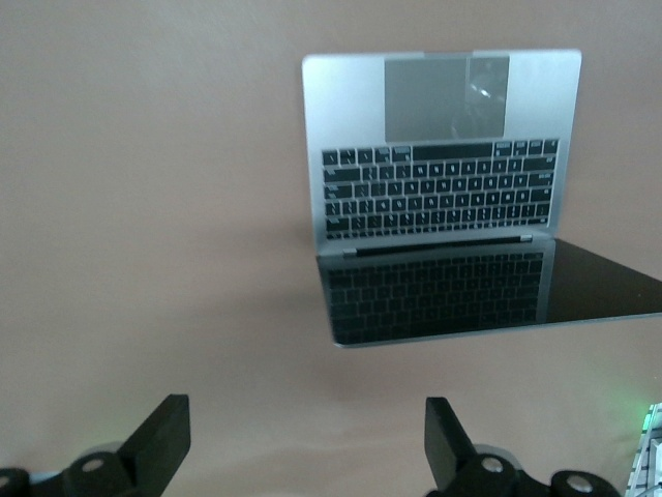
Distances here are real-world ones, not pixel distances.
I want to know how far the spot at pixel (433, 426) is from the spot at pixel (288, 182). Roughly is fine.
Around 34 cm.

Taking depth into account, what's the distance between the spot at pixel (440, 153) and the spot at pixel (91, 19)? Roughly is fine.
Around 37 cm.

hey which is further back, the spot at pixel (401, 363) or the spot at pixel (91, 19)
The spot at pixel (401, 363).

Judging from the image, how far is the spot at pixel (401, 363) from the spot at pixel (201, 76)? Roughly is fine.
Around 42 cm.

Of the spot at pixel (433, 426) and the spot at pixel (288, 182), which has the smaller depth?
The spot at pixel (433, 426).

Checking: how far is the spot at pixel (440, 153) from my camera right now? Roughly is fine.
Around 45 cm.

Which is nearer to the camera, would you say: the spot at pixel (393, 351) or the spot at pixel (201, 76)?
The spot at pixel (201, 76).

